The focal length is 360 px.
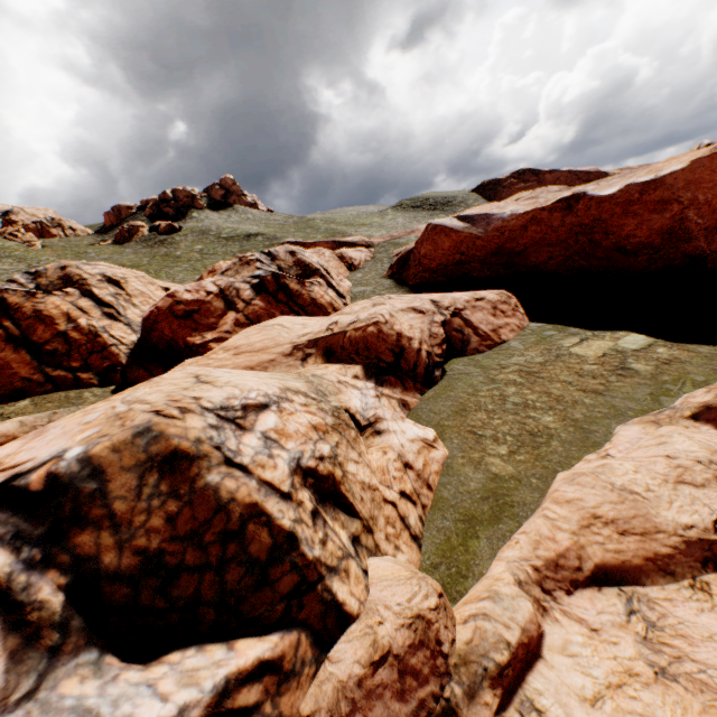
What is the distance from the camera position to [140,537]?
20.8 ft

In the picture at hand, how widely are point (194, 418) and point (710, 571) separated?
11945 mm

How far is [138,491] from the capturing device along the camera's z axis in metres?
6.62

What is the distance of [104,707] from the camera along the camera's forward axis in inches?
189

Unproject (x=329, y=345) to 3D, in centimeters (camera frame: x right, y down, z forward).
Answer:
(-150, -68, 1883)

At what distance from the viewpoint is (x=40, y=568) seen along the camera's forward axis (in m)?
5.80

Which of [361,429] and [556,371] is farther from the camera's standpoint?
[556,371]

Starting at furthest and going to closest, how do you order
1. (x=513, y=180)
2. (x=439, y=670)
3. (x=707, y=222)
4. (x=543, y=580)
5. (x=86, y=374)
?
(x=513, y=180), (x=707, y=222), (x=86, y=374), (x=543, y=580), (x=439, y=670)

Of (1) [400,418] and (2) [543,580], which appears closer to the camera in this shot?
(2) [543,580]

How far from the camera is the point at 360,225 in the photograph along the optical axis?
63500 mm

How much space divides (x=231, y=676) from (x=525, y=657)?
217 inches

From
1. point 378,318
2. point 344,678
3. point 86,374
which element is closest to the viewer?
point 344,678

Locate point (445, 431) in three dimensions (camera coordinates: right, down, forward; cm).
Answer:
(367, 311, 1517)

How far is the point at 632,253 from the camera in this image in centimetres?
2714

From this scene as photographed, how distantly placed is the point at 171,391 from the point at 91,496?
124 inches

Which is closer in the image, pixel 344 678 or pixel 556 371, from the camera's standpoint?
pixel 344 678

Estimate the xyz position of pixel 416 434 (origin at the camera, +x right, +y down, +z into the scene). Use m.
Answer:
(2.33, 3.05, 14.47)

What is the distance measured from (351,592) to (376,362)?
11539mm

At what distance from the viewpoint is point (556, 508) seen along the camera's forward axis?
31.0ft

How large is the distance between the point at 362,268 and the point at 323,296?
1482cm

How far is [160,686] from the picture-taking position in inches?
213

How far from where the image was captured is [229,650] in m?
5.81

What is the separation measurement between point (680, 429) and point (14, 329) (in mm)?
34515
